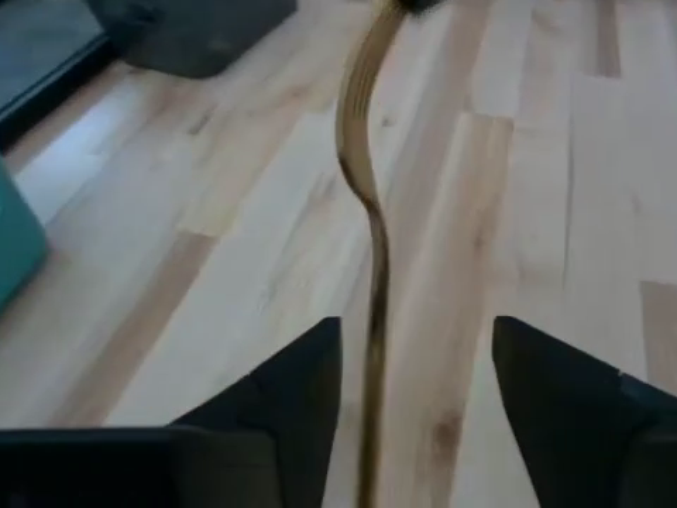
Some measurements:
In the comparison between the point at (586, 131) and the point at (607, 201), the closer to the camera is the point at (607, 201).
From the lens, the point at (200, 184) is about 13.8 inches away.
Of the point at (542, 481) and the point at (453, 243), nearest the camera position is the point at (542, 481).
